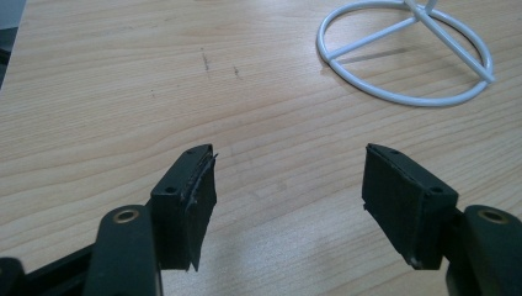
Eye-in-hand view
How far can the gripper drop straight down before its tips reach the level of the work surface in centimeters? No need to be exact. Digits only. 4
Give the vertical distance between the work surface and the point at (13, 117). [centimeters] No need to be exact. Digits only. 0
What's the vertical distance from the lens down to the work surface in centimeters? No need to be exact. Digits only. 14
